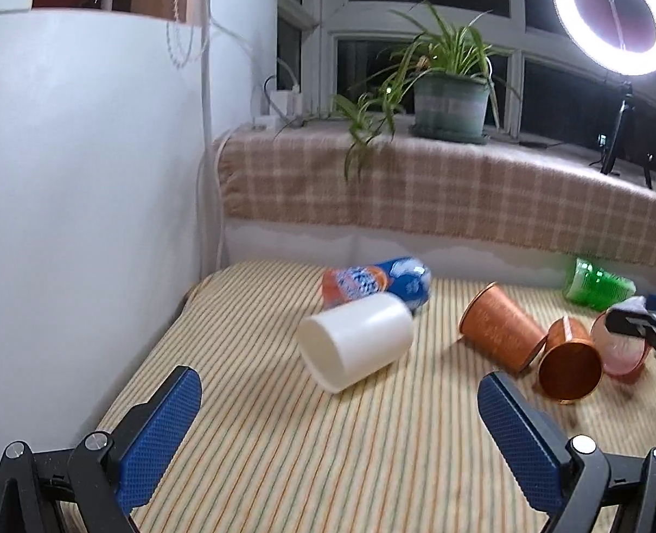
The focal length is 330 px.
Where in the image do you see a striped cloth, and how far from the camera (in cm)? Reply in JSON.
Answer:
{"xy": [335, 466], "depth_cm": 22.7}

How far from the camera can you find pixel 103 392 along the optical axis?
0.315 m

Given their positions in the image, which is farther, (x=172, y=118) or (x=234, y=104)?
(x=234, y=104)

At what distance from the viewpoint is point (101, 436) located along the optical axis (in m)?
0.063

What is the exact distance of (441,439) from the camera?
0.245 m

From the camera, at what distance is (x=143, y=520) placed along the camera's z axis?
16.6 centimetres

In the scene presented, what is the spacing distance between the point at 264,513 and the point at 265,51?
0.782 m

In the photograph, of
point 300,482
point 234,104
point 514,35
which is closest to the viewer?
point 300,482

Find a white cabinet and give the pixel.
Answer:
(37, 205)

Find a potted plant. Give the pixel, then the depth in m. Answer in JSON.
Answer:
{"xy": [449, 97], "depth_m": 0.474}

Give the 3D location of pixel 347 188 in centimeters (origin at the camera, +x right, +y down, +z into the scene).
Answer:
(2.8, -11.5, 48.3)

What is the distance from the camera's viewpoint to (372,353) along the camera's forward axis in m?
0.286

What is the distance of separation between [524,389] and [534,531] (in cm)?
15.8

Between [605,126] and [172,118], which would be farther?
[605,126]

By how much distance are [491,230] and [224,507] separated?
48.3 cm

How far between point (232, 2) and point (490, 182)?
54.1 centimetres

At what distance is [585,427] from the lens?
0.226m

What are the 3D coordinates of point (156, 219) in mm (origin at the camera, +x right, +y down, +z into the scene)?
(-234, -66, 411)

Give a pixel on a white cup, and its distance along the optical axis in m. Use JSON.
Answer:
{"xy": [357, 348], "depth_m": 0.276}

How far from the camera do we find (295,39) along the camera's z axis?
961 mm

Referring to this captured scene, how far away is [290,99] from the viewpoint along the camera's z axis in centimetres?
63.5

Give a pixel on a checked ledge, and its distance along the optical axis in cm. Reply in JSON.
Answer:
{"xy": [444, 200], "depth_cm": 45.9}
